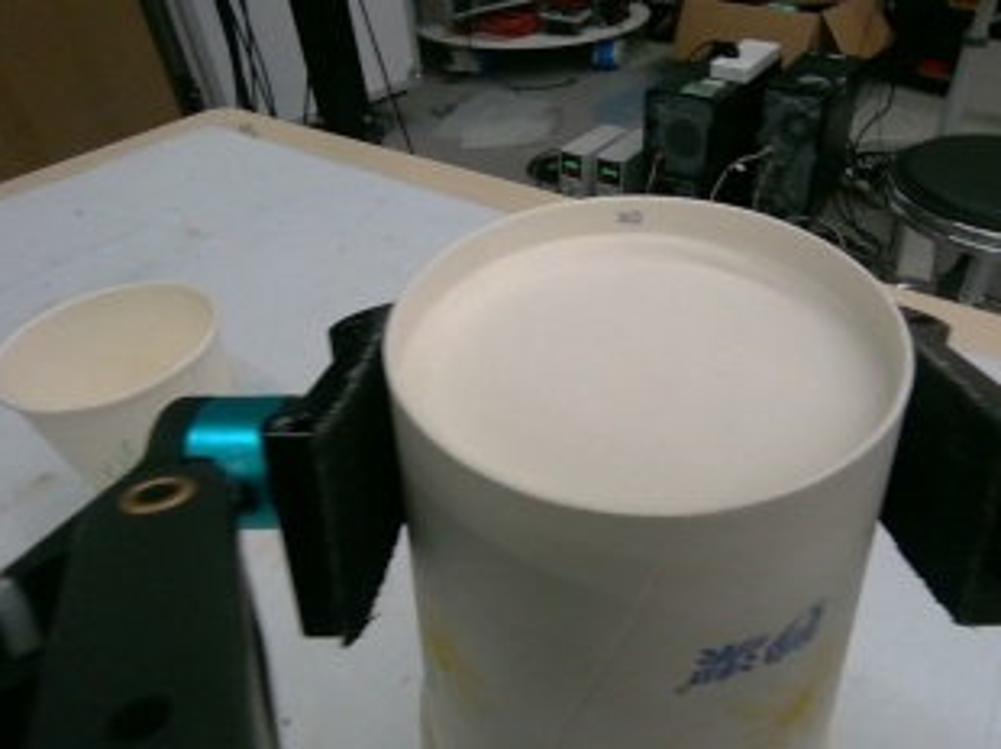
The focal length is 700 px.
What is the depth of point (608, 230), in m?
0.10
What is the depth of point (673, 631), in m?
0.07
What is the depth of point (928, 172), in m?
0.98
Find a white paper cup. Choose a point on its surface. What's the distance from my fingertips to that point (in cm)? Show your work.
Where the fingertips would meet: pixel (630, 427), depth ≈ 11.2 cm
White paper cup: pixel (114, 353), depth ≈ 26.4 cm
Ahead = object depth - fingertip depth = 26.4 - 11.2 = 15.2 cm
Right of the fingertips ≈ -18.3 cm
Down from the fingertips ≈ -1.9 cm
Straight-line distance = √(ahead² + right² + down²) = √(15.2² + (-18.3)² + (-1.9)²) = 23.9 cm
